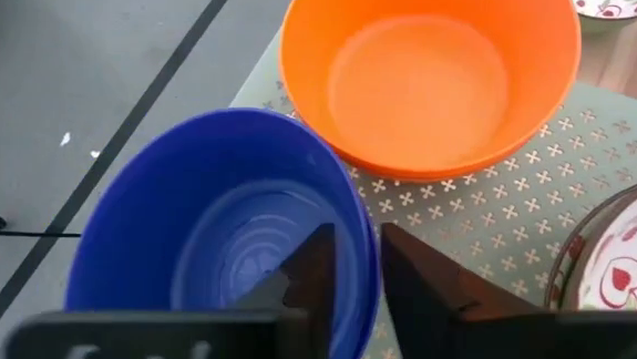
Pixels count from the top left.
- point (464, 194) camera range: 0.178 meters
- nearer of point (268, 69) and point (427, 32): point (427, 32)
- point (528, 194) depth from viewpoint: 0.172 meters
- nearer of point (181, 196) and point (27, 80): point (181, 196)
- measured depth of point (418, 309): 0.072 meters
